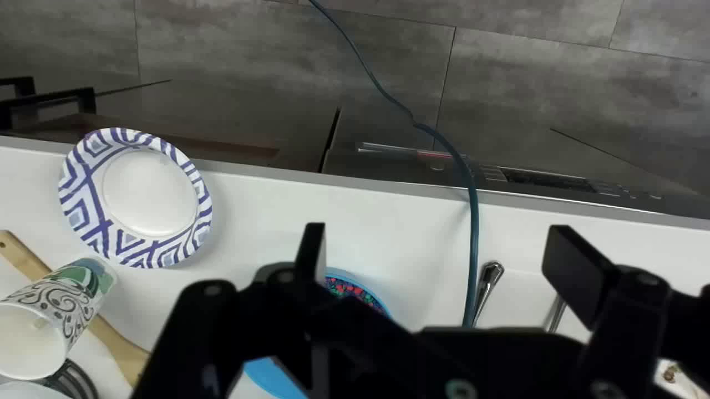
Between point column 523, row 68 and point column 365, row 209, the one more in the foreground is point column 365, row 209.
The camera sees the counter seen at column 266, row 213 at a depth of 45.6 cm.
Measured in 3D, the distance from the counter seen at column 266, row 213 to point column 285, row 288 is 35.6 cm.
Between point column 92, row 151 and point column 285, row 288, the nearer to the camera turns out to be point column 285, row 288.
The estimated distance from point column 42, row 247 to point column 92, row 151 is 16.6 cm.
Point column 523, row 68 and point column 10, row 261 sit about 124.1 cm from each other.
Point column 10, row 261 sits 46.6 cm from the camera.
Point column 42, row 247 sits 47.3 cm from the camera.
